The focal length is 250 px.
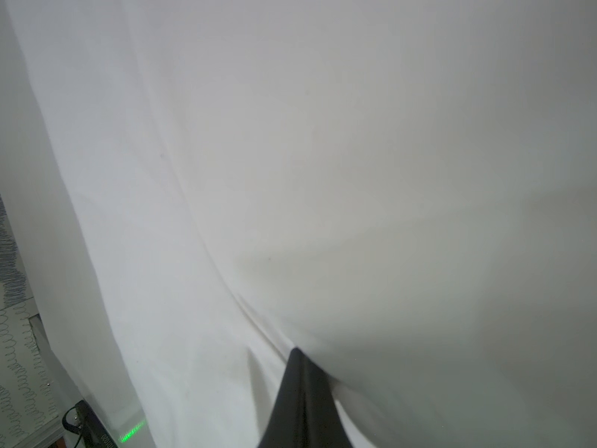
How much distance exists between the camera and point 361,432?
0.09m

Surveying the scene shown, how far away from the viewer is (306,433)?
0.06 metres

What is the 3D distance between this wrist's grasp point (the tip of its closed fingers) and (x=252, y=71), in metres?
0.10

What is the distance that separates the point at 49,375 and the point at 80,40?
0.68m

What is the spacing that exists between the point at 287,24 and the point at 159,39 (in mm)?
49

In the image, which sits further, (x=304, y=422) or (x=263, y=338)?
(x=263, y=338)

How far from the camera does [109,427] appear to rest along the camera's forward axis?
348 millimetres

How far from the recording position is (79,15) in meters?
0.11

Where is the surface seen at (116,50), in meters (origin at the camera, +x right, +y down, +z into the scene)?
(-0.072, -0.064, 0.099)

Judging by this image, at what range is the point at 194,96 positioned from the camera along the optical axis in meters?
0.08

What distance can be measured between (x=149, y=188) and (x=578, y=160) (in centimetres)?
13.4

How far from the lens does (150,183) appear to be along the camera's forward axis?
106 millimetres

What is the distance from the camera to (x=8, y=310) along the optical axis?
1.500 ft

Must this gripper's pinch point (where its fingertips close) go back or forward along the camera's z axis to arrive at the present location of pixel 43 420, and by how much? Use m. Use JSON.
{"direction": "forward", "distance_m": 0.463}

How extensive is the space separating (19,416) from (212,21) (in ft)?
2.68

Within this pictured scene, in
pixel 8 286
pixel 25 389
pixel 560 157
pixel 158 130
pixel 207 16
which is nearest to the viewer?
pixel 560 157

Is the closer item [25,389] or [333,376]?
[333,376]

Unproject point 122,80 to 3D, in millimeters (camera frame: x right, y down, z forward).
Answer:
(-71, -54, 102)

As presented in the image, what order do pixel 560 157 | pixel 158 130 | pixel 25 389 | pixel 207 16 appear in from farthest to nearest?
pixel 25 389
pixel 158 130
pixel 207 16
pixel 560 157

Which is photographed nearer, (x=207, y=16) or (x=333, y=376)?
(x=207, y=16)

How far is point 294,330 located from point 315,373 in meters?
0.02

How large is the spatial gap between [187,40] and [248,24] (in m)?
0.02

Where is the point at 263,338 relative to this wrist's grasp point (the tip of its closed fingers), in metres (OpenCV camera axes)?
(-0.017, -0.002, 0.016)

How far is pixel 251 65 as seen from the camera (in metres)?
0.07

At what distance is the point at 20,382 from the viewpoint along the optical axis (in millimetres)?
502

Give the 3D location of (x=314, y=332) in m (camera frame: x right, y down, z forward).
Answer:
(0.006, 0.039, 0.096)

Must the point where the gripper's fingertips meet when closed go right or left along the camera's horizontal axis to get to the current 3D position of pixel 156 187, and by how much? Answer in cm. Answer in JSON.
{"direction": "left", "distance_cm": 6.1}
